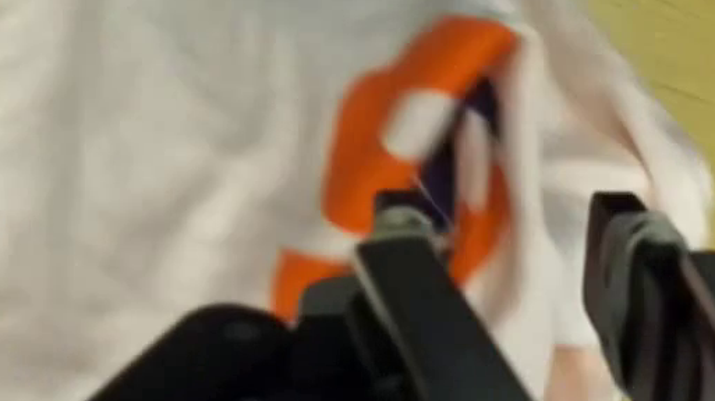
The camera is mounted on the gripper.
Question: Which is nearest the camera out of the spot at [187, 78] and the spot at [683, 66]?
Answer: The spot at [187, 78]

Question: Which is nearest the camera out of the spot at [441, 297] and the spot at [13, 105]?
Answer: The spot at [441, 297]

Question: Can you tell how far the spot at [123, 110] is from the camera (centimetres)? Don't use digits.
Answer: Twenty-eight centimetres

